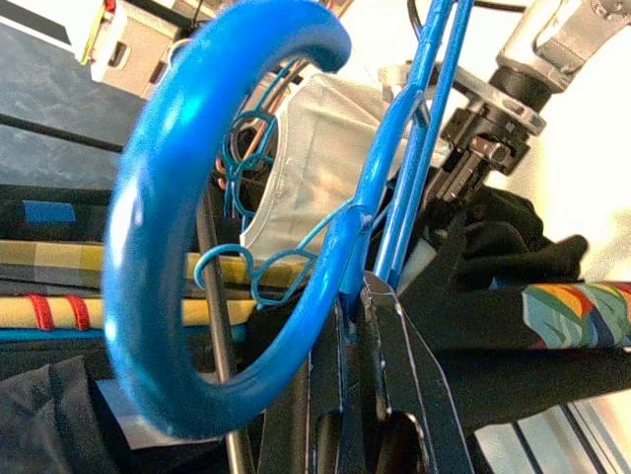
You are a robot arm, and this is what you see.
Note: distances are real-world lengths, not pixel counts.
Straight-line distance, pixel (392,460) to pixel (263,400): 23 mm.
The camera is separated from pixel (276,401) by 66 mm.
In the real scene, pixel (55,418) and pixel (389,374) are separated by 258 mm, point to point.
